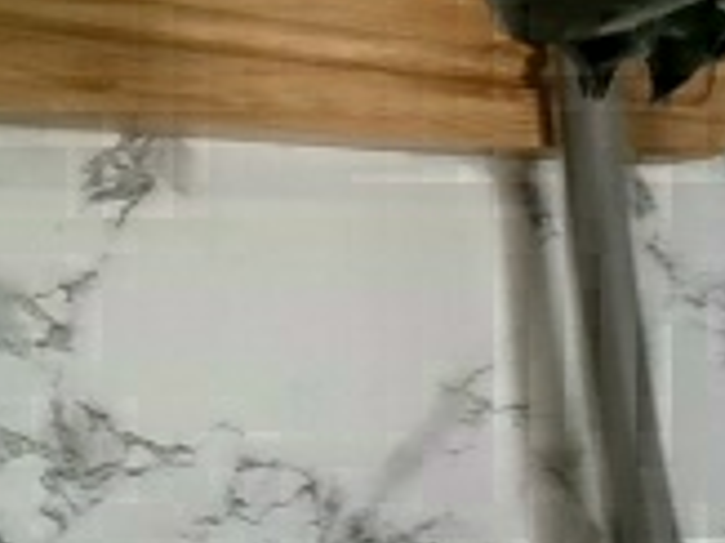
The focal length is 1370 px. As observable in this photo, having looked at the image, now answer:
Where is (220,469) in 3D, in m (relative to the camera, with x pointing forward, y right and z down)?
(0.304, -0.032, 0.044)

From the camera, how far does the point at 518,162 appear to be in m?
0.371

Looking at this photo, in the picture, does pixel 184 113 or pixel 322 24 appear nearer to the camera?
pixel 184 113

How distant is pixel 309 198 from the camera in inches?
12.83

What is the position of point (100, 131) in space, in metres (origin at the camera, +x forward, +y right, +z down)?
(0.292, -0.055, -0.030)

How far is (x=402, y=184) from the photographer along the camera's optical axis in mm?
345

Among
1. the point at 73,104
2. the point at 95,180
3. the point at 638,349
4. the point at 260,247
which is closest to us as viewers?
the point at 73,104

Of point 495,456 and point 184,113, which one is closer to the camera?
point 184,113

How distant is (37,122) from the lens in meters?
0.277

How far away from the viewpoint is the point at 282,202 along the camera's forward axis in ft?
1.053

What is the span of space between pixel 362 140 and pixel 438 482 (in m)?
0.088

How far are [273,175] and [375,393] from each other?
59 mm

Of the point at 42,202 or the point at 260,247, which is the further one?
the point at 260,247

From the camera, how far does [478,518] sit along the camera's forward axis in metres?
0.352

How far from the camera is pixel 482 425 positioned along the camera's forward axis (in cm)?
35.5

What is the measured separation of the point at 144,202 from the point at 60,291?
0.093ft

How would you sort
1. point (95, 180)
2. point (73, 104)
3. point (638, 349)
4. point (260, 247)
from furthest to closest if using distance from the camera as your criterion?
point (638, 349)
point (260, 247)
point (95, 180)
point (73, 104)

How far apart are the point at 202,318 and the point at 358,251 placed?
0.048 metres

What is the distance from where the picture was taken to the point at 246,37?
0.970 feet

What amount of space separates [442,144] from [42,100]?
11.0 centimetres

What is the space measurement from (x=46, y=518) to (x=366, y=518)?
83 mm

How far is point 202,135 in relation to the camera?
30.8cm

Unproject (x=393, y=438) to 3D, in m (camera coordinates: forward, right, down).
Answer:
(0.337, 0.008, 0.041)
